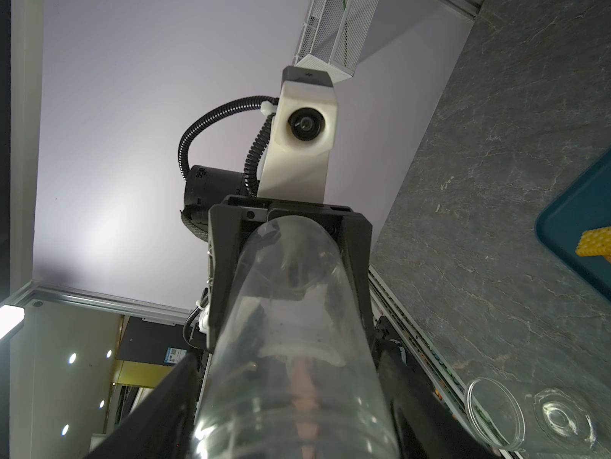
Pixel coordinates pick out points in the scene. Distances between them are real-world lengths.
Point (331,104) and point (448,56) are 30 inches apart.
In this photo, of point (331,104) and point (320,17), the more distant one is point (320,17).
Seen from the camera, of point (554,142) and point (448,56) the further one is point (448,56).
